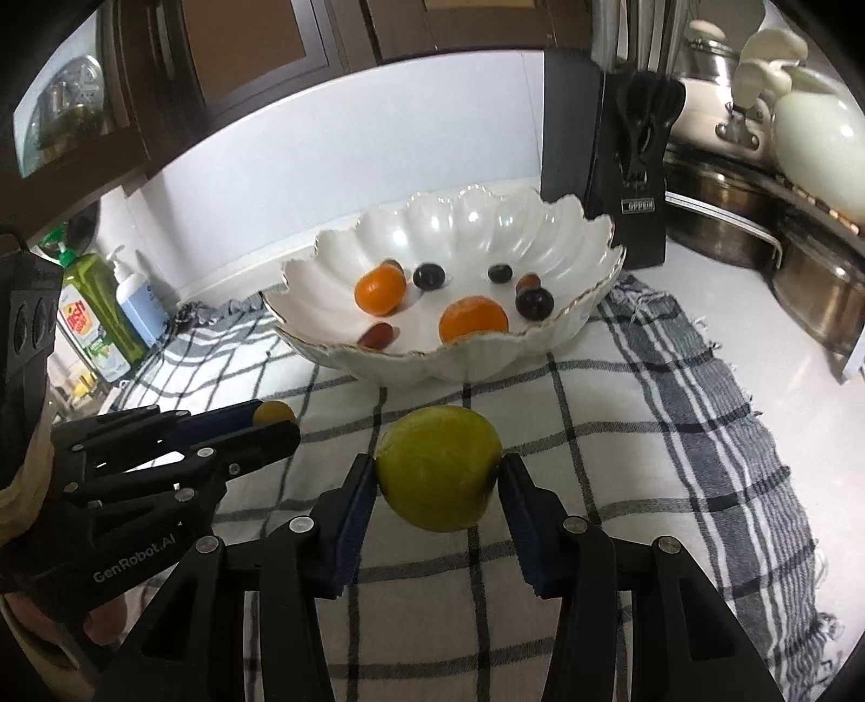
Query: If the black knife block at (581, 164) and the bigger smooth yellow-green round fruit at (437, 459) swapped places, would the black knife block at (581, 164) look smaller to the camera afterward?
Result: No.
Query: Suppose a toss meant for the bigger smooth yellow-green round fruit at (437, 459) hit the black knife block at (581, 164) instead. Did it go wide to the left or right of the target, as seen by the camera?
Result: Right.
Query: Listing them right to left as the camera sees them, which should I name first, the bigger smooth yellow-green round fruit at (437, 459) or the black knife block at (581, 164)?
Result: The black knife block.
Query: If the items were listed from top to bottom as they appear in the image, would the black knife block at (581, 164) come after the bigger smooth yellow-green round fruit at (437, 459)?
Result: No.
Query: If the picture were mirrored top-to-bottom, would the bigger smooth yellow-green round fruit at (437, 459) then sit nearer the bottom edge than the black knife block at (581, 164)?
Result: No.
